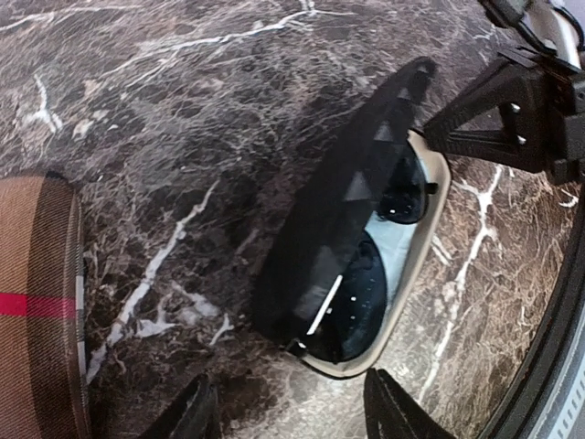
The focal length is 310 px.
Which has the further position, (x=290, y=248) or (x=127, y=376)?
(x=127, y=376)

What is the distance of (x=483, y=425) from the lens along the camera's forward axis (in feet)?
0.508

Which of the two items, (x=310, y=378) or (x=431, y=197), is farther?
(x=431, y=197)

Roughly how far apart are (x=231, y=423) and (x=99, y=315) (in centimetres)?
8.8

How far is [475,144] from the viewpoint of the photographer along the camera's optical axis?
0.171m

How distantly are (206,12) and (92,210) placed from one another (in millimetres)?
184

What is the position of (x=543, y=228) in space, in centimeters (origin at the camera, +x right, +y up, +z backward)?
(23.6, -0.7, -21.9)

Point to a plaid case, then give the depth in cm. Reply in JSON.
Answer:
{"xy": [37, 303], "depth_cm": 10.4}

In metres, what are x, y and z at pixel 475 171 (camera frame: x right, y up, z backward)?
(0.153, 0.039, -0.218)

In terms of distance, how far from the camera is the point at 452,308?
0.580 ft

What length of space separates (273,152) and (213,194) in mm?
45

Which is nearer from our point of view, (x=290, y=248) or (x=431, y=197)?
(x=290, y=248)

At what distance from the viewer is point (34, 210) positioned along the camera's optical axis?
4.51 inches

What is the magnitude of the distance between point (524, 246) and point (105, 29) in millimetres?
387

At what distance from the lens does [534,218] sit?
0.219 m

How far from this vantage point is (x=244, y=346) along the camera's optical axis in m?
0.149

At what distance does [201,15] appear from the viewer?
21.4cm

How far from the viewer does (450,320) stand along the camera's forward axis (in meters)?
0.174
